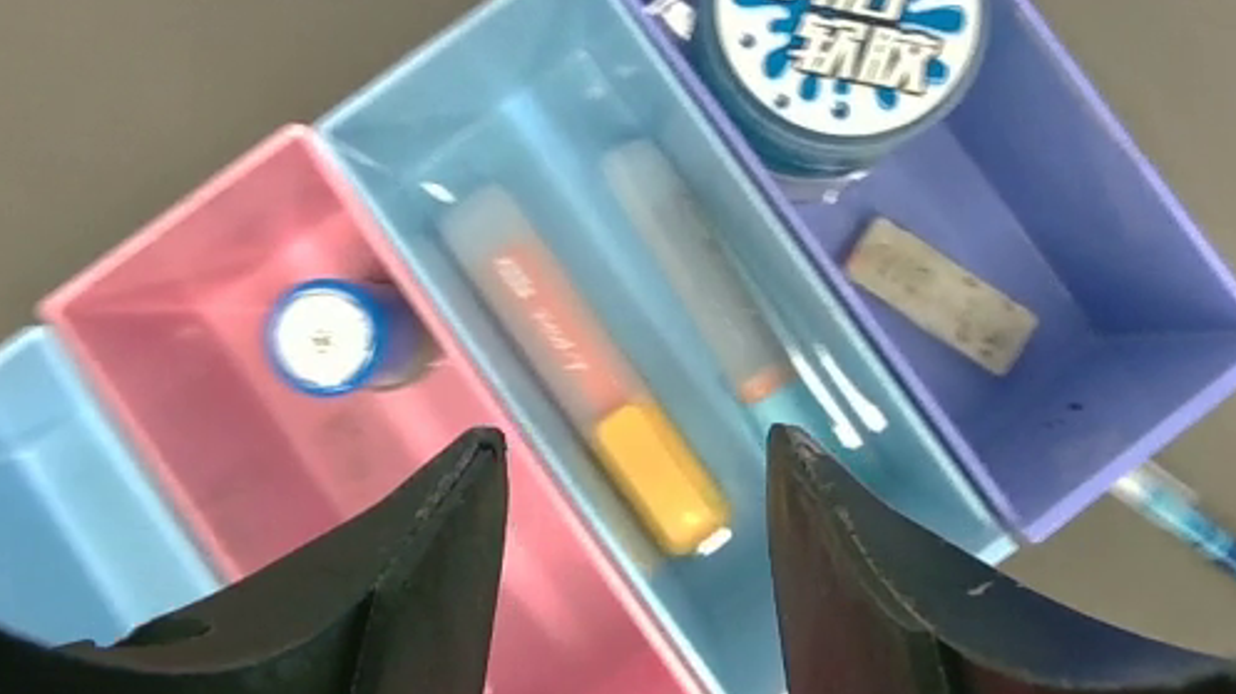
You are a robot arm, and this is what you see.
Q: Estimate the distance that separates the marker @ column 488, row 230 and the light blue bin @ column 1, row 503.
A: Approximately 15.2 cm
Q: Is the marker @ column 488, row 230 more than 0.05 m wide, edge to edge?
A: No
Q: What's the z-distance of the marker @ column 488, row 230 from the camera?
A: Approximately 27.3 cm
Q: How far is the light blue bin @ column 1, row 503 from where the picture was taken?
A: Approximately 26.3 cm
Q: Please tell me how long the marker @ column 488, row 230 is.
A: Approximately 11.9 cm
